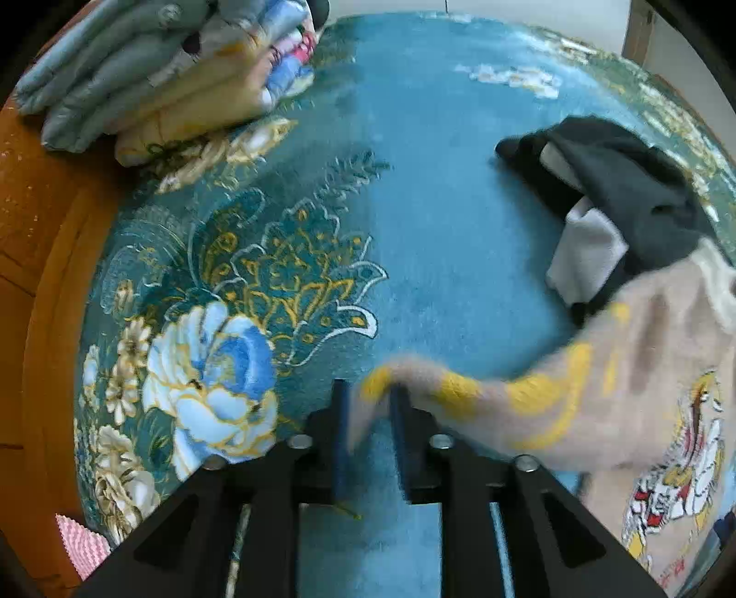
Out of point [318, 471] and point [233, 268], which is closer in? Answer: Looks like point [318, 471].
Need depth of point [239, 228] from the camera. Measure in inches. A rough figure will do. Answer: The depth is 11 inches.
Please determine how far apart point [202, 250] and point [155, 337] are. Measure in inches. A rough figure will do. Answer: ~4 inches
